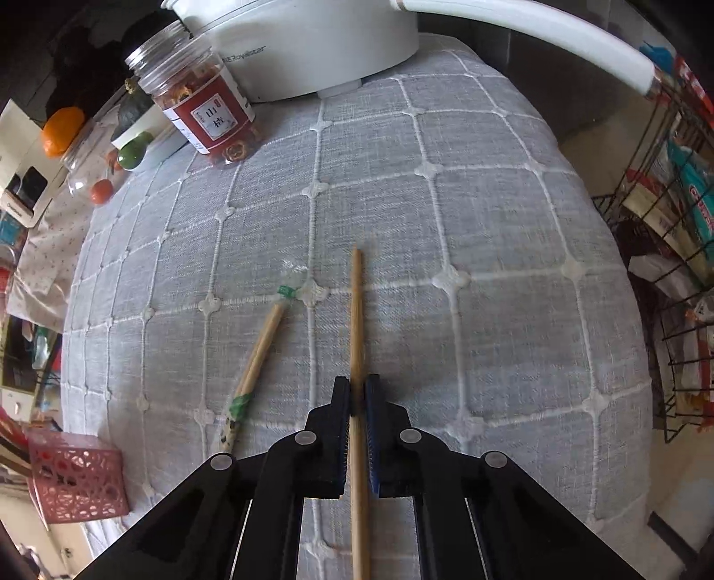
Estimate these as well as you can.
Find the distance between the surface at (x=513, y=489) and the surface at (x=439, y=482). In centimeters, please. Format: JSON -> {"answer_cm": 2.1}
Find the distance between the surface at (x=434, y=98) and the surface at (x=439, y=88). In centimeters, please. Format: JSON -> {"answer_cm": 2.0}
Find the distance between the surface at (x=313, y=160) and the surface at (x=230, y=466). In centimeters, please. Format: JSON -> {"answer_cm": 18.3}
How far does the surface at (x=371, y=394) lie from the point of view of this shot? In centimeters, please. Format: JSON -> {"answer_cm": 10.4}
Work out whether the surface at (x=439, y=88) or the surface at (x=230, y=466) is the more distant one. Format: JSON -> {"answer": "surface at (x=439, y=88)"}
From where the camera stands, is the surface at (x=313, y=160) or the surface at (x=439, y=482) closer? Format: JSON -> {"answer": "surface at (x=439, y=482)"}
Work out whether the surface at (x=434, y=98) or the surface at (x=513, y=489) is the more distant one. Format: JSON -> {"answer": "surface at (x=434, y=98)"}
